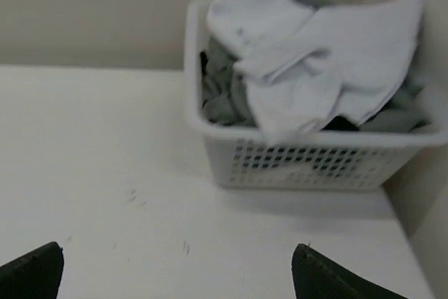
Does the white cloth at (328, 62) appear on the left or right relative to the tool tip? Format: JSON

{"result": "right"}

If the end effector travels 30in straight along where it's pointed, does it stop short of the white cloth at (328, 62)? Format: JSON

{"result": false}

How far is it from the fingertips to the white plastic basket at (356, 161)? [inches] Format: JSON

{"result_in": 12.3}

